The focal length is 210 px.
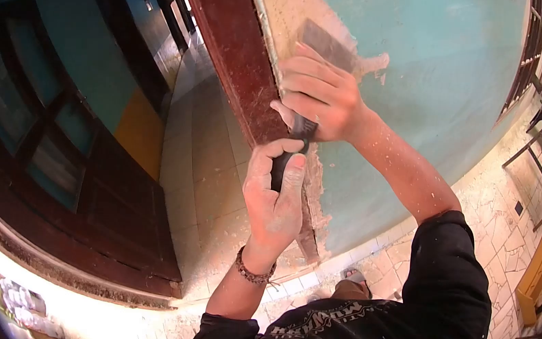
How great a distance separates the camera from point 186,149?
1896 millimetres

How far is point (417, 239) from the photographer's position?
0.856ft

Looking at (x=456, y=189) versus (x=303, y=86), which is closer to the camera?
(x=303, y=86)

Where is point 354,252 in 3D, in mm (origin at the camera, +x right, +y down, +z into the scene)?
(532, 548, 1212)

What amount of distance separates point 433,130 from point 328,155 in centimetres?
38.3

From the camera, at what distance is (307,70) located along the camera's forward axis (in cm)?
19.0

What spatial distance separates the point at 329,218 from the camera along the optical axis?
62.8 centimetres

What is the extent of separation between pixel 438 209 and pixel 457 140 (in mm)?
636

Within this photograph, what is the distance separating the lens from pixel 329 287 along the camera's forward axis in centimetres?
116.8

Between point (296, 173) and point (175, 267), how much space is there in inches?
53.17

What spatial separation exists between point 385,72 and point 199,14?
27.7 cm

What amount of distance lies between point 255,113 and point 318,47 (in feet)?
0.378

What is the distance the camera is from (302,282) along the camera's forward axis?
120.6 cm

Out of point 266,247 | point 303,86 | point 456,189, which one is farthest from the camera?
point 456,189

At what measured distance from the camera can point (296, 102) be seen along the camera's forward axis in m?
0.208

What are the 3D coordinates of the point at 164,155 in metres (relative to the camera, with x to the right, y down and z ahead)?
(-1.133, -0.132, 2.043)

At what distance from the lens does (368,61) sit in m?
0.247

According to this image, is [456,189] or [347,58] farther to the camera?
[456,189]

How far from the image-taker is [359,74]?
261 millimetres

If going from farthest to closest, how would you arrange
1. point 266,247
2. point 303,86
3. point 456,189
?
1. point 456,189
2. point 266,247
3. point 303,86

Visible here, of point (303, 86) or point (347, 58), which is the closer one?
point (303, 86)

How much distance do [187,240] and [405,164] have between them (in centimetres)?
146.6

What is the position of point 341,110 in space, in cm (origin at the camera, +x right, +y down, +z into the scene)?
(7.0, -5.8, 19.6)
